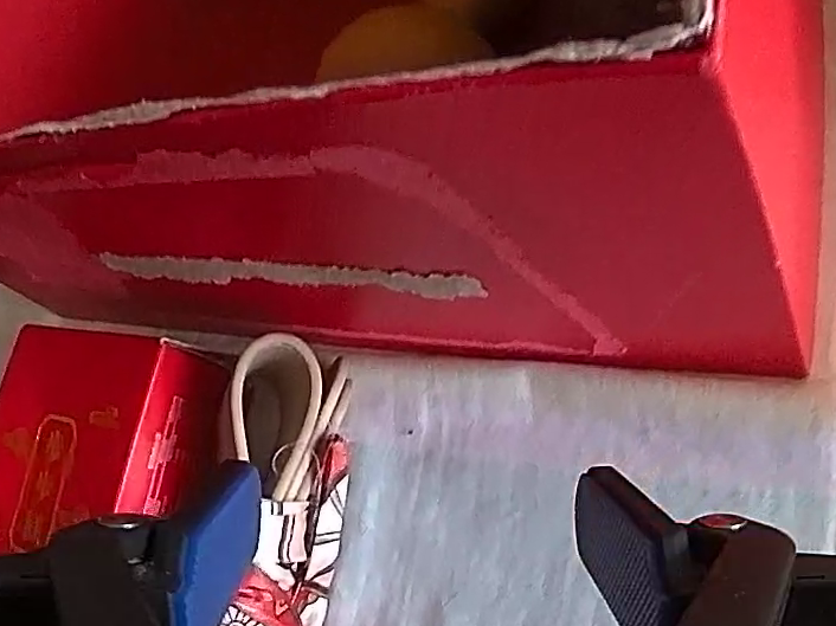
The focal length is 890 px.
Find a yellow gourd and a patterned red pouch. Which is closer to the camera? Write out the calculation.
Yellow gourd: at (418, 17), depth ≈ 24.8 cm
Patterned red pouch: at (270, 613), depth ≈ 21.3 cm
Compare the depths: 21.3 < 24.8
Closer to the camera: patterned red pouch
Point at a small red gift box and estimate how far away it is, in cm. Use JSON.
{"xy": [88, 430], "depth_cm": 25.7}
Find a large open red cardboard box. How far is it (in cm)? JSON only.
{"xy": [418, 231], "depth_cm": 17.4}
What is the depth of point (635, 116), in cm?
12.1
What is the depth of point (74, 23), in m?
0.352
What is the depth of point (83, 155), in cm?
17.7
